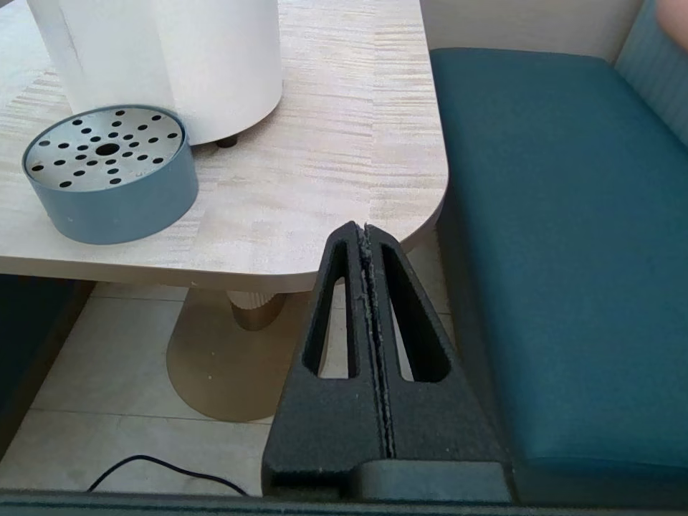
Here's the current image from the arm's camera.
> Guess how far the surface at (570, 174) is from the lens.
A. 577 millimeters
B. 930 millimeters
B. 930 millimeters
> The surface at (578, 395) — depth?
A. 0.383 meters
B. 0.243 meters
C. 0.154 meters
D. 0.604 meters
D. 0.604 meters
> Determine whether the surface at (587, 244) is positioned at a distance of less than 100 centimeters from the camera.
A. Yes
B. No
A. Yes
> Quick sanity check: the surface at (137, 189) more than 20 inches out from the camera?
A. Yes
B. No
B. No
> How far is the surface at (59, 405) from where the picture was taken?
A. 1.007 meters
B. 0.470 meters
A. 1.007 meters
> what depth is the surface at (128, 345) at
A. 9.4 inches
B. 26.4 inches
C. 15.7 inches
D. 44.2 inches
D. 44.2 inches
